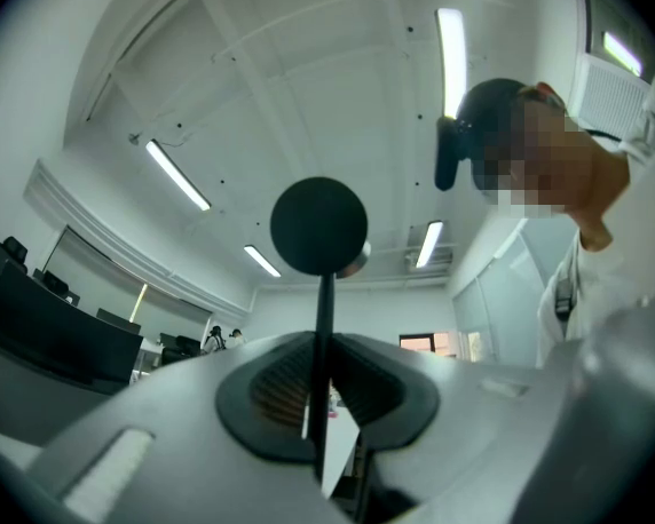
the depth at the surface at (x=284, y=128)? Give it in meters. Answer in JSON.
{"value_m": 1.76}

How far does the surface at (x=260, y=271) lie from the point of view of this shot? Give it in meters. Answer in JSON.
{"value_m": 5.10}

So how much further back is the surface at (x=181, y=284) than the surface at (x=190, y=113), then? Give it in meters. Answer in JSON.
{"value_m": 1.45}

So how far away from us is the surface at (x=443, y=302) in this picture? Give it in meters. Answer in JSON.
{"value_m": 3.65}

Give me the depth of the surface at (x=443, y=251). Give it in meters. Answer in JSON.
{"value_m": 3.51}

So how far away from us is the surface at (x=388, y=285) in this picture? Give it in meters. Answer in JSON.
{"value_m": 4.04}

